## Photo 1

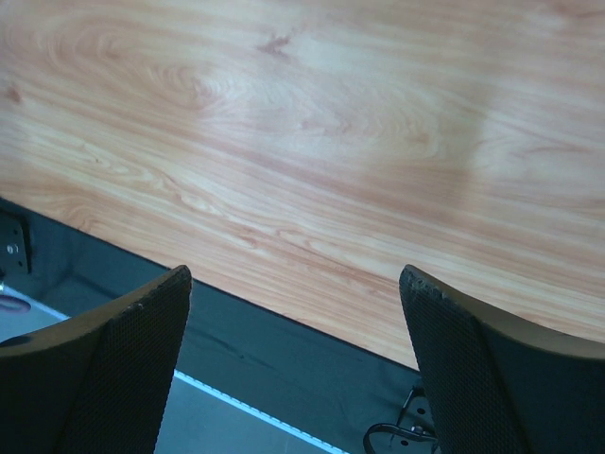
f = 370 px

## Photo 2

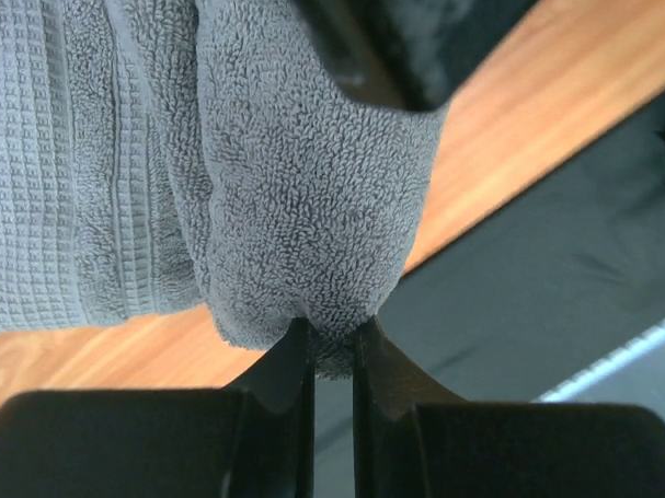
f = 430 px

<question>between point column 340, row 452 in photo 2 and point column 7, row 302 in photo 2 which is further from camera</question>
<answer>Point column 340, row 452 in photo 2.</answer>
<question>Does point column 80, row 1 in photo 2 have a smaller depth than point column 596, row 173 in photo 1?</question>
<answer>Yes.</answer>
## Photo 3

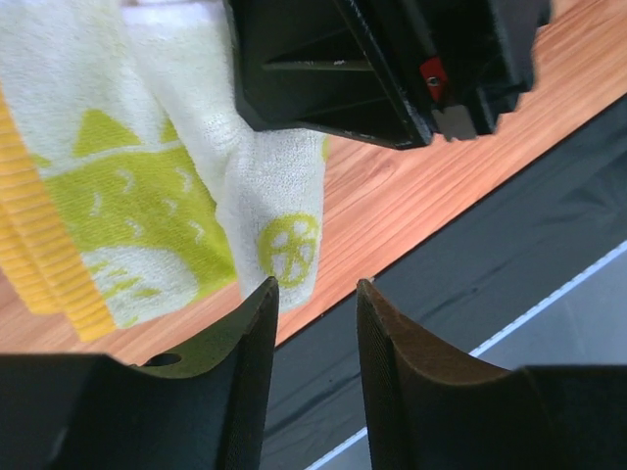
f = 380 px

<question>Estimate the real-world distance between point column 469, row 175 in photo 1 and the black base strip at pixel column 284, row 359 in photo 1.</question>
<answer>~21.6 centimeters.</answer>
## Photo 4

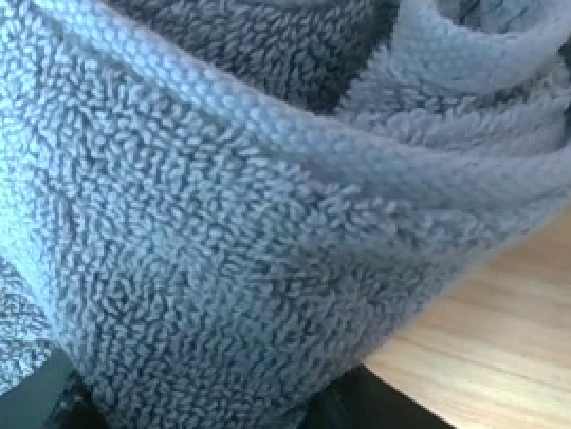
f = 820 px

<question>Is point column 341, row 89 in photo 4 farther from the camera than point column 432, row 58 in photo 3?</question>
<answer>Yes.</answer>
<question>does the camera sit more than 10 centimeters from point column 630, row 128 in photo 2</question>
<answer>Yes.</answer>
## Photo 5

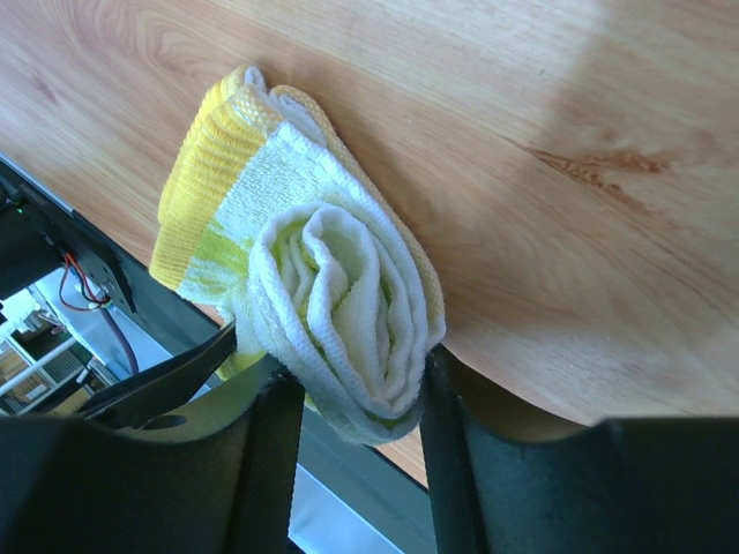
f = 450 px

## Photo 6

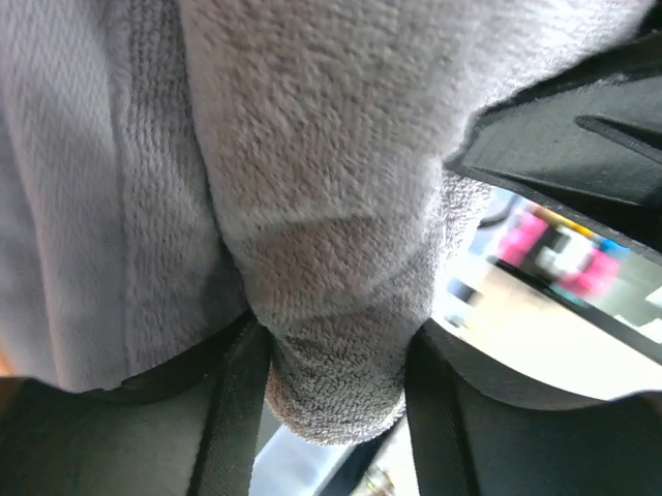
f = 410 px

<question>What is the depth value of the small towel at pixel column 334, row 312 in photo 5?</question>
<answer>~10.7 centimeters.</answer>
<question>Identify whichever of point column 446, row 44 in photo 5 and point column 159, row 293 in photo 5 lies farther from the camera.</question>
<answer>Point column 159, row 293 in photo 5.</answer>
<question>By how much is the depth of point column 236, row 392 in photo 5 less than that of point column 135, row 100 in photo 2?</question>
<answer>3.4 centimeters.</answer>
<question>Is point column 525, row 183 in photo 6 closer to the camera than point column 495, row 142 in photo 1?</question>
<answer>Yes.</answer>
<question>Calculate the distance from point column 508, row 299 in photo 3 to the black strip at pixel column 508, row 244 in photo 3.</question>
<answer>~4.9 centimeters.</answer>
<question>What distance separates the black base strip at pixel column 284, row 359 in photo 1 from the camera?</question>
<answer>~32.5 centimeters.</answer>
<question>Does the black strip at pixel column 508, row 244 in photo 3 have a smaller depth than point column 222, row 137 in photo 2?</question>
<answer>No.</answer>
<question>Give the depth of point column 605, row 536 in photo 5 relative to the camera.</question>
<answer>~4.0 centimeters.</answer>
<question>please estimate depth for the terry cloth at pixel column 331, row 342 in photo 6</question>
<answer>~10.5 centimeters.</answer>
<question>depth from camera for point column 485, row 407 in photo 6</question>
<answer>~6.2 centimeters.</answer>
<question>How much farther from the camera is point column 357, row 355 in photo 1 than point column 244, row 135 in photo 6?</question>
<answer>21.6 centimeters.</answer>
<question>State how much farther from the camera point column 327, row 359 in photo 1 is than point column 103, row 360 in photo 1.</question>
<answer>~22.7 centimeters.</answer>
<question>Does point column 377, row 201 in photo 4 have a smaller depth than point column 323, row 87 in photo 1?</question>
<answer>Yes.</answer>
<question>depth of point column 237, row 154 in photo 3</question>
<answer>~14.2 centimeters.</answer>
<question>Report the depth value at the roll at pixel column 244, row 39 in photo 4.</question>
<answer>~9.9 centimeters.</answer>
